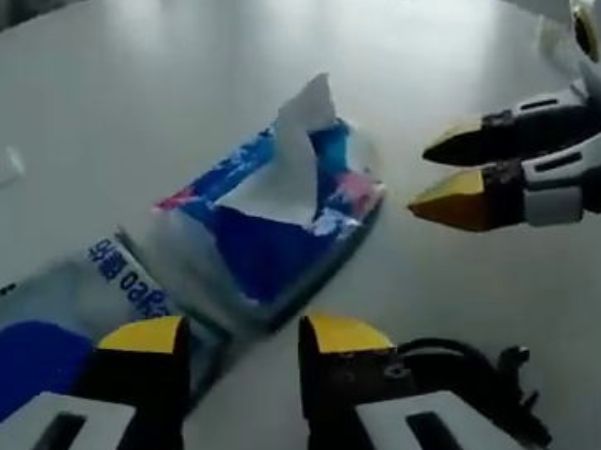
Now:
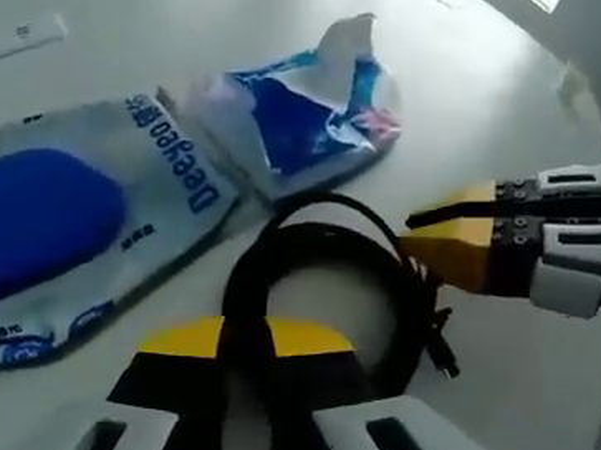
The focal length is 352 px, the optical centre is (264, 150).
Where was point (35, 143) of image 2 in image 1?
[18, 316]
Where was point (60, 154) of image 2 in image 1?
[43, 325]
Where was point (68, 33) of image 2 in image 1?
[23, 171]
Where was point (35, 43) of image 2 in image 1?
out of view
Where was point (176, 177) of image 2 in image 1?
hidden
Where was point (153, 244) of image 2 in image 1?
hidden
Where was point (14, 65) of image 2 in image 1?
out of view
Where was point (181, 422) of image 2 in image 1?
on the gripper
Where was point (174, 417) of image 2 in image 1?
on the gripper
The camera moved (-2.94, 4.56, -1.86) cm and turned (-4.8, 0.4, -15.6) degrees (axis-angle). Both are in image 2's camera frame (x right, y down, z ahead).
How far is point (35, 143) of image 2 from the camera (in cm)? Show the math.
Same point in image 1: (18, 316)
Lens distortion: too large to triangulate
Depth ≈ 17.3 cm
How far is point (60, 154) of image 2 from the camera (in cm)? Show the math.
Same point in image 1: (43, 325)
Lens distortion: too large to triangulate
Depth ≈ 17.1 cm
